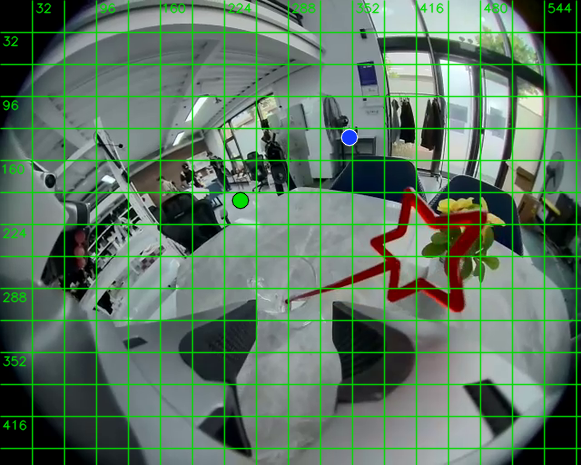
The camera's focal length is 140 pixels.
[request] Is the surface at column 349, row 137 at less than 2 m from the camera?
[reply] no
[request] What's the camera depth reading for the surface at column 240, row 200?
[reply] Its depth is about 4.40 m.
